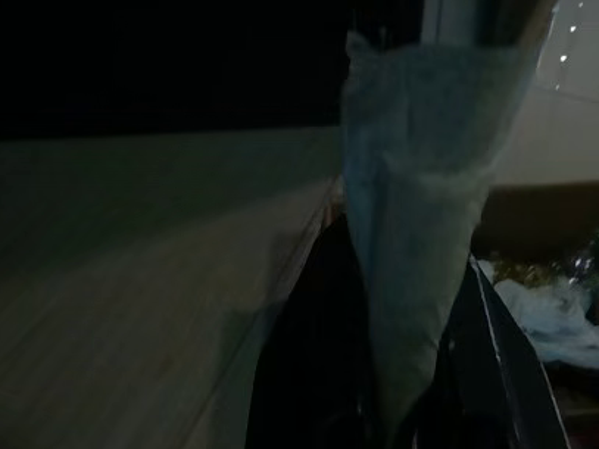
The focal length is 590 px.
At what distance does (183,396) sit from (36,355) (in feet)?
0.789

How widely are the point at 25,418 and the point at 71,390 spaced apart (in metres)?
0.066

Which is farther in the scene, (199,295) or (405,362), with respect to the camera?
(199,295)

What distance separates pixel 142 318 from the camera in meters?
0.942

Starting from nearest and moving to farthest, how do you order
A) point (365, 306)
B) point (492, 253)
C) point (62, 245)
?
point (365, 306) < point (492, 253) < point (62, 245)

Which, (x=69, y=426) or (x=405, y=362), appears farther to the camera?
(x=69, y=426)

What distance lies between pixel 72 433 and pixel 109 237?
320mm

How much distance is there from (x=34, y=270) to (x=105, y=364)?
0.226m

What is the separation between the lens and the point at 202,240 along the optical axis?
1014 mm

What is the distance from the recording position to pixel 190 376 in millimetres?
885

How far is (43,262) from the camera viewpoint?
3.352ft

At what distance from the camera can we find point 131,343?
0.921 m

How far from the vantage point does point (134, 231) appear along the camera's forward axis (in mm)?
1040

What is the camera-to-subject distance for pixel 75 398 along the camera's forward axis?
0.887m

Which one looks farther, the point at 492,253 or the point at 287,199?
the point at 287,199

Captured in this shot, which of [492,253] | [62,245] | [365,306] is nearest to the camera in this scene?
[365,306]

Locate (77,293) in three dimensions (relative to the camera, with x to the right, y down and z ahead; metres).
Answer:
(-0.353, 0.109, 0.980)

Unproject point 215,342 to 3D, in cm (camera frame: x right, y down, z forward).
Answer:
(-12.4, 17.4, 90.8)

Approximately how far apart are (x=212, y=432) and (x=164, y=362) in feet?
0.420

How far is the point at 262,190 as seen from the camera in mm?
1064

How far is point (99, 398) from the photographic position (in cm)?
88.3

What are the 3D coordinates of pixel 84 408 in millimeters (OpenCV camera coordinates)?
(-302, 258, 878)

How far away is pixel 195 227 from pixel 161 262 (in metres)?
0.083
